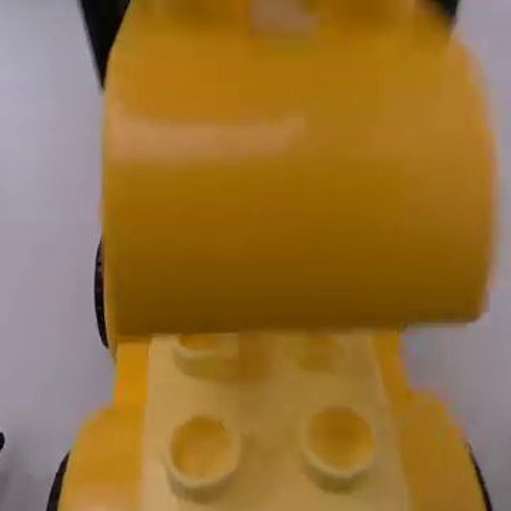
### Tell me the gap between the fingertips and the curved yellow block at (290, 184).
~6.0 cm

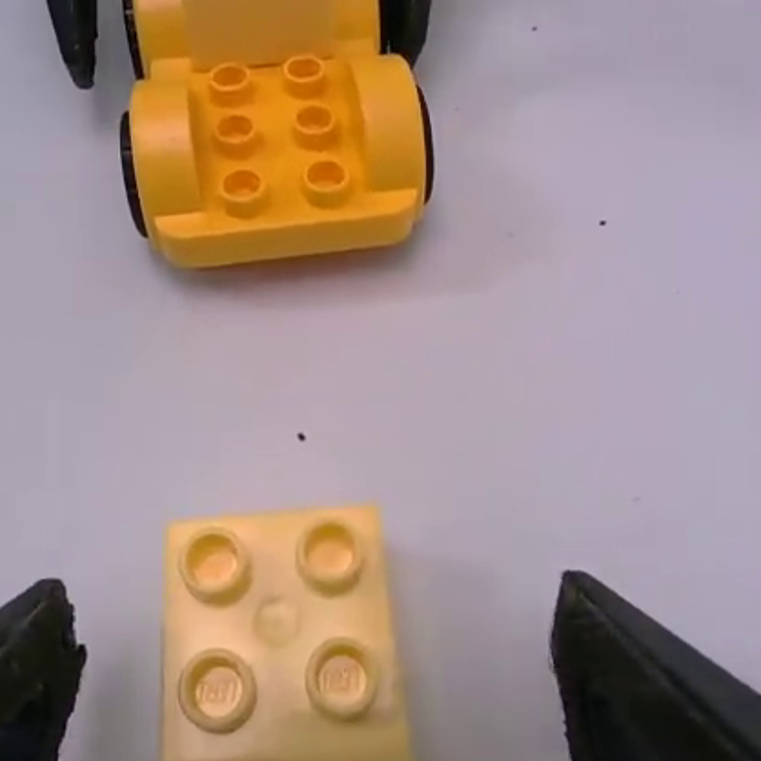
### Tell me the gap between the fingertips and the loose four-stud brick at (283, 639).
~0.5 cm

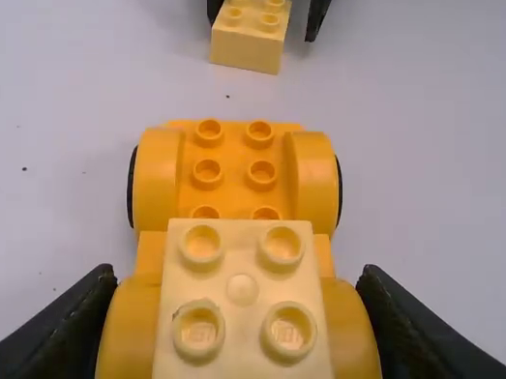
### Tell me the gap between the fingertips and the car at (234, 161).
~3.8 cm

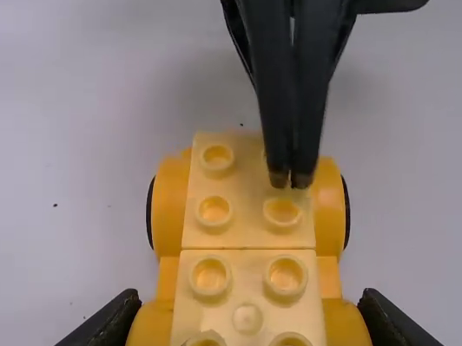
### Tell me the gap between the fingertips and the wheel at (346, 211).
~4.0 cm

